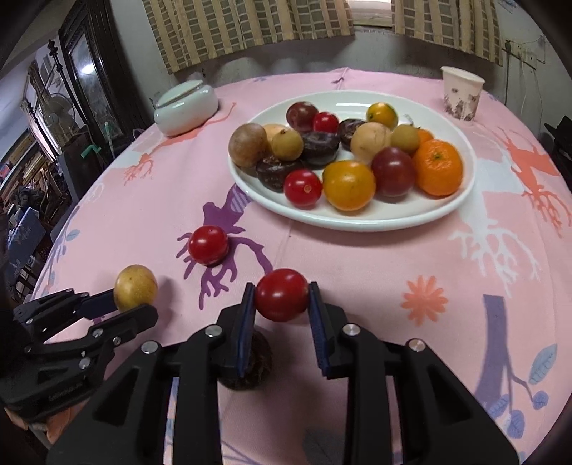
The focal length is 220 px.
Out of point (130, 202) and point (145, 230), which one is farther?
point (130, 202)

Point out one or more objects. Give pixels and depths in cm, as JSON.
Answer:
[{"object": "white dish", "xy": [411, 210], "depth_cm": 15.0}, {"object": "red tomato", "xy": [281, 295], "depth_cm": 10.6}]

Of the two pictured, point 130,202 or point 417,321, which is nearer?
point 417,321

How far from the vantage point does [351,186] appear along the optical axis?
0.14 metres

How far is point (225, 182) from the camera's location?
9.10 inches

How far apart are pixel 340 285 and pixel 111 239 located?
0.28m

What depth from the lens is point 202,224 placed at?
0.20 meters

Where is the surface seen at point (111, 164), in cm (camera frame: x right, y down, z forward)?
(-39.0, -15.8, 36.8)

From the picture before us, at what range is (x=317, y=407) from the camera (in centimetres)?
9.5

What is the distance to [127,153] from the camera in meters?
0.38

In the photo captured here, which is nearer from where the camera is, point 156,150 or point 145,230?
point 145,230

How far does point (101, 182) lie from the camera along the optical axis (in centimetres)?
33.1

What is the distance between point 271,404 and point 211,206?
0.18 meters

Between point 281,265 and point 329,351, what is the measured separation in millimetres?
89

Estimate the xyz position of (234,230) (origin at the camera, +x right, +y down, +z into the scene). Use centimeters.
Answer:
(-4.2, -0.2, 18.5)

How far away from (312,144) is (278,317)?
0.493ft

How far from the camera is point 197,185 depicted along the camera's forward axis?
0.24 metres

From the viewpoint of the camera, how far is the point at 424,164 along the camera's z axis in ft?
0.45
